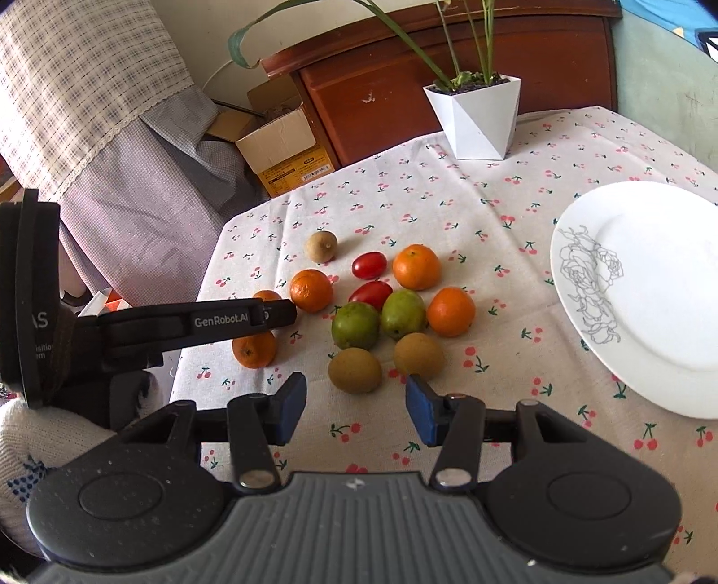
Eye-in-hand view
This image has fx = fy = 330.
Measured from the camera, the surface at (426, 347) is 6.9 in away.
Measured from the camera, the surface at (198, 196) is 18.0 in away.
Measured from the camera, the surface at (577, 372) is 5.9 in away.
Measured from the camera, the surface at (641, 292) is 6.0 in away.
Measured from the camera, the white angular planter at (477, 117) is 10.9 in away.
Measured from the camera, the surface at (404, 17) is 10.1 in away.
